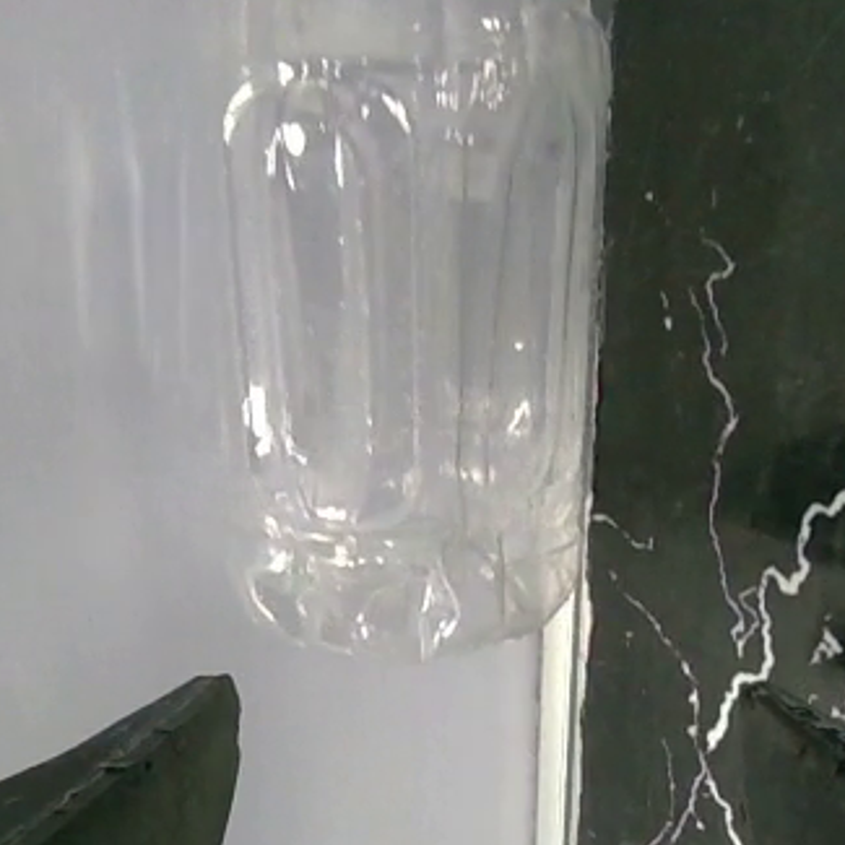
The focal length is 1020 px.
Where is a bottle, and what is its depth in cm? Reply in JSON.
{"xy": [417, 115], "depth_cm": 14.7}
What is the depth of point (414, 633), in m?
0.190
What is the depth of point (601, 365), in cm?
17.2
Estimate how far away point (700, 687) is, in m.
0.177
